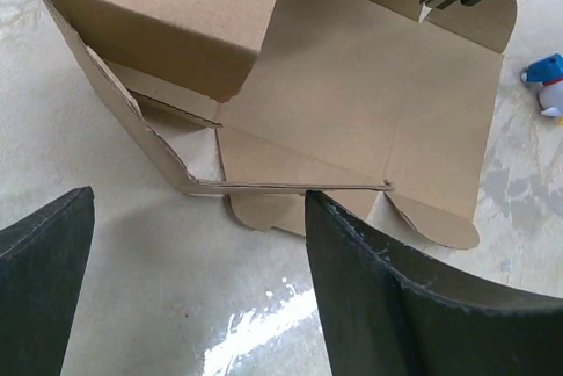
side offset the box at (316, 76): right by 6.1 cm
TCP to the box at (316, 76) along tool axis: 10.8 cm
